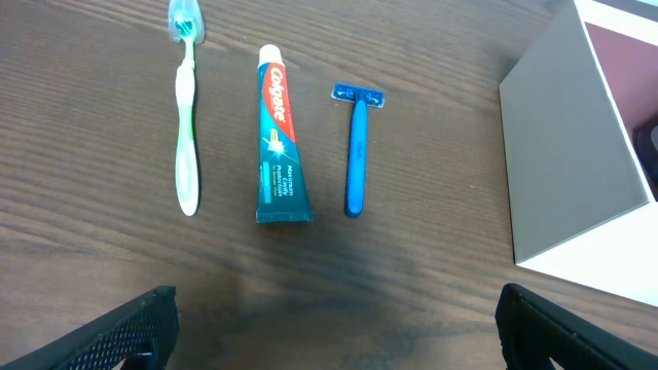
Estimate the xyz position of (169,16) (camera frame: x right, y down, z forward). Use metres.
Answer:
(-0.128, -0.134, 0.261)

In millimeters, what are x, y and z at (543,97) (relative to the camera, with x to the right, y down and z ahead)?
(156, -65, 243)

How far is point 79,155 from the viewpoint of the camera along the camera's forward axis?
0.202 meters

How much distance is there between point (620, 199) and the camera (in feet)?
0.520

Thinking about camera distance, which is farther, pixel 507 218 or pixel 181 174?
pixel 507 218

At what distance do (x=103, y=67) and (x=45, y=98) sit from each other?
4.2 cm

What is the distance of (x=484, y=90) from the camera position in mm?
318

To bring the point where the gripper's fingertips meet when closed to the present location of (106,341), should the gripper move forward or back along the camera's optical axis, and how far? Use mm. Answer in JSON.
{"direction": "back", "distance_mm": 28}

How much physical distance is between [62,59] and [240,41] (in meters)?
0.128

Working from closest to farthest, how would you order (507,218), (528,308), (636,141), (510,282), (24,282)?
(528,308) → (24,282) → (510,282) → (507,218) → (636,141)

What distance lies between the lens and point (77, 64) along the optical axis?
23.6 cm

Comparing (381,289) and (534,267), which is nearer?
(381,289)

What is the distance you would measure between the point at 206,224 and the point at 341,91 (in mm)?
146

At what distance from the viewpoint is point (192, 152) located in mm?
214

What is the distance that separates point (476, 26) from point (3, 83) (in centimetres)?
42.7

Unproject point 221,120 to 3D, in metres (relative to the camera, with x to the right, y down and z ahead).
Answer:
(-0.078, -0.046, 0.237)

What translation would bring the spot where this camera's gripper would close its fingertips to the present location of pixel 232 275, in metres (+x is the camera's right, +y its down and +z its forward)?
(-0.054, 0.016, 0.090)

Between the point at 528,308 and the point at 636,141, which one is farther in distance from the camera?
the point at 636,141

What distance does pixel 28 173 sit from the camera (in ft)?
0.624

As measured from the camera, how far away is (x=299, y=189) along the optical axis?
21.1 centimetres

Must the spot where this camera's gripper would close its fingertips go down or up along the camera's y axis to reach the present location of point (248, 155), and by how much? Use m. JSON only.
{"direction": "up", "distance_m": 0.054}

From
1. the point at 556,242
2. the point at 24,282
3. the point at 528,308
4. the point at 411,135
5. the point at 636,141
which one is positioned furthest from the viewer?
the point at 636,141

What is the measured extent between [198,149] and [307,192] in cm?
7.8

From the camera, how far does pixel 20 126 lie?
20.4cm

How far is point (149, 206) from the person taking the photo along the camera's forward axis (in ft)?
0.642

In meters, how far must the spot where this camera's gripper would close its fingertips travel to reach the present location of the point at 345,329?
0.099

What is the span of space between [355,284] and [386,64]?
206mm
